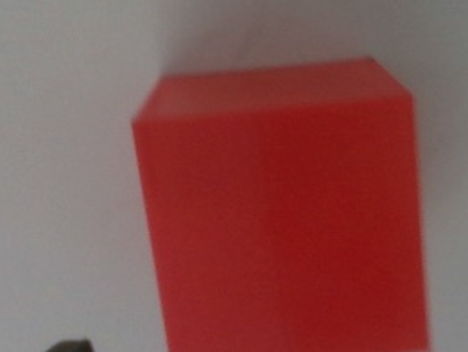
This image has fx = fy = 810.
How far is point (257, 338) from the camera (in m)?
0.143
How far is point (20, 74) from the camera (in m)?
0.179
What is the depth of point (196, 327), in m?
0.141
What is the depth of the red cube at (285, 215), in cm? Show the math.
Actual span ≈ 4.6 cm
Opposite edges: (149, 233), (419, 199)
Span in the image = sqrt((419 - 149)^2 + (233 - 199)^2) = 272 px
Distance = focal length * actual span / span in the image = 810 * 4.6 / 272 = 13.7 cm
